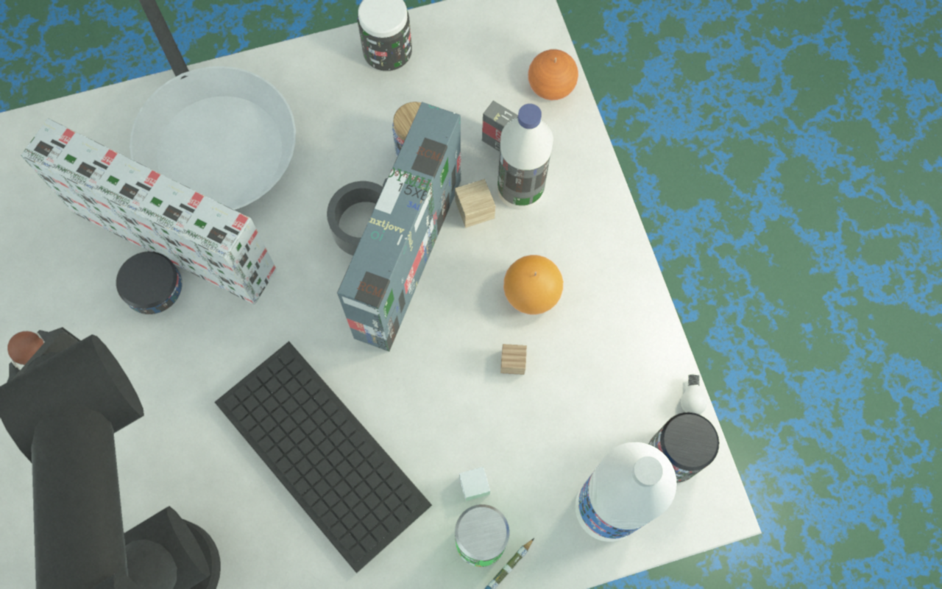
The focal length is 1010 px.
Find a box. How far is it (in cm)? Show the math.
Position in the image: (152, 210)
Edges: (26, 146), (274, 272)
Span in the image = sqrt((274 - 26)^2 + (272 - 146)^2) = 278 px
Actual span ≈ 35.6 cm
Depth = focal length * actual span / span in the image = 1010 * 35.6 / 278 = 129.3 cm
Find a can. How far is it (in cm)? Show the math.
Position in the image: (687, 444)
Edges: (669, 419), (705, 468)
Span in the image = sqrt((705 - 669)^2 + (468 - 419)^2) = 61 px
Actual span ≈ 7.3 cm
Depth = focal length * actual span / span in the image = 1010 * 7.3 / 61 = 120.9 cm
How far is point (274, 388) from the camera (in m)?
1.368
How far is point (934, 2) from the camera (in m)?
2.367
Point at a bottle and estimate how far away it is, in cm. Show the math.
Position in the image: (625, 492)
Edges: (602, 460), (645, 524)
Span in the image = sqrt((645 - 602)^2 + (524 - 460)^2) = 77 px
Actual span ≈ 8.3 cm
Depth = focal length * actual span / span in the image = 1010 * 8.3 / 77 = 108.9 cm
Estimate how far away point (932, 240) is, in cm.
217.1
